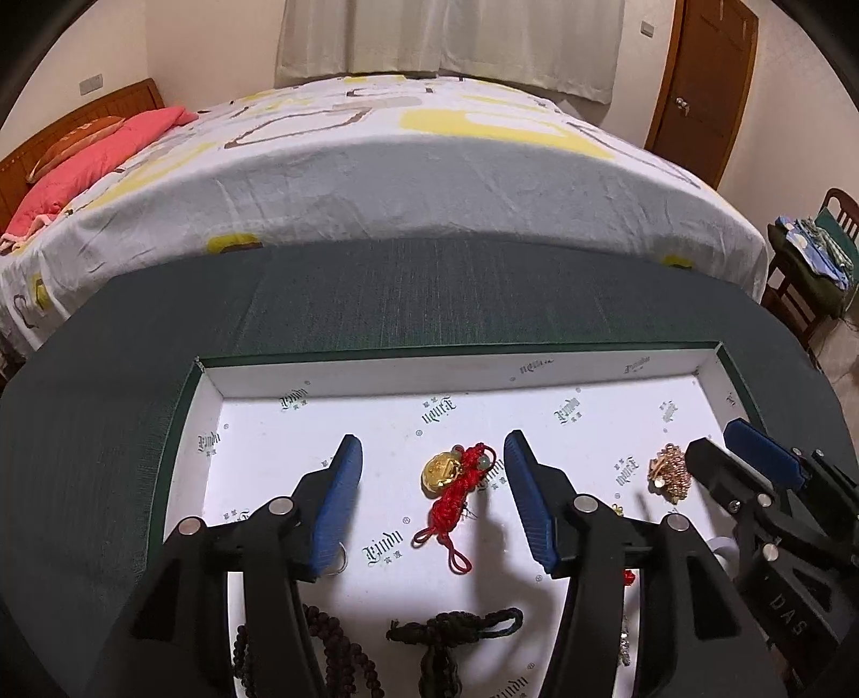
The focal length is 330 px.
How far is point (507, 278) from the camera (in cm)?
27.1
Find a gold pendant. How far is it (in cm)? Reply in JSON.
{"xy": [443, 469], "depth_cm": 14.0}
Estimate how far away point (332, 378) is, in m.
0.16
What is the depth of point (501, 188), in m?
0.30
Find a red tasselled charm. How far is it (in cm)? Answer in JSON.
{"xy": [445, 512], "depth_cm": 12.6}
